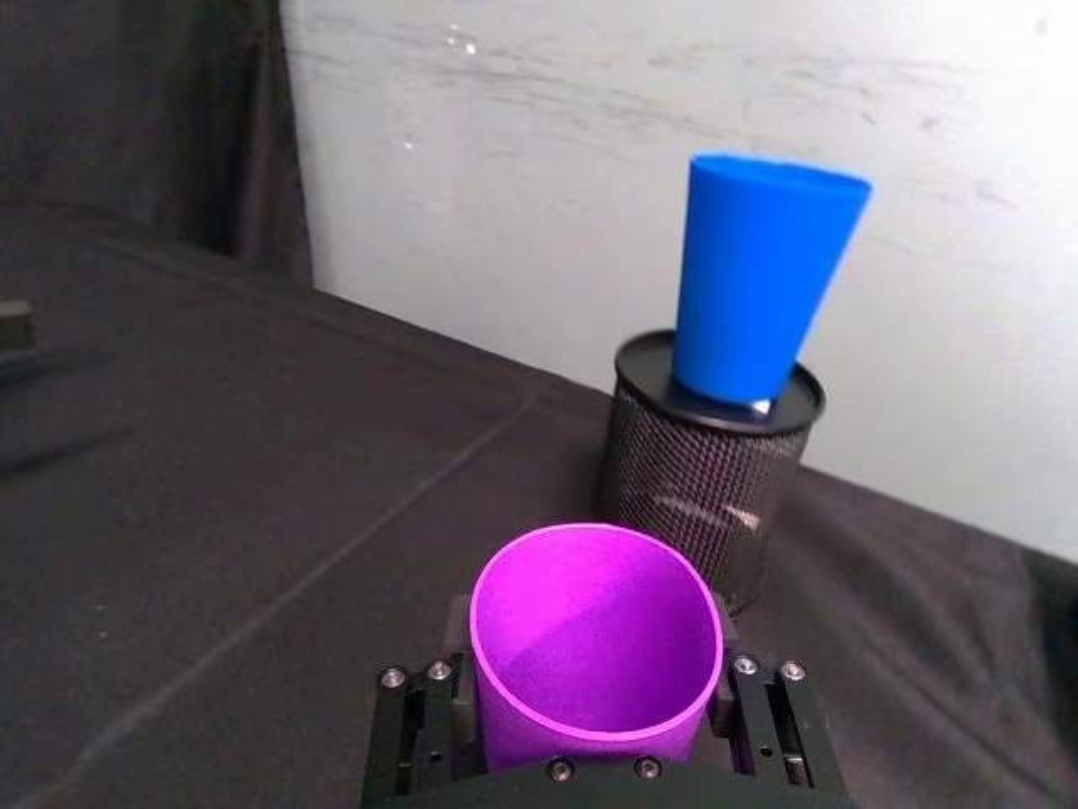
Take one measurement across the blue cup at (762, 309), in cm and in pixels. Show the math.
Actual size ≈ 9.5 cm
Endpoints: (750, 404), (782, 163)
Size in pixels = √((782 - 750)² + (404 - 163)²) = 243 px
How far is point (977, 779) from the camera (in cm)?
23.0
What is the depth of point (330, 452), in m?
0.36
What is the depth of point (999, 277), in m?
0.53
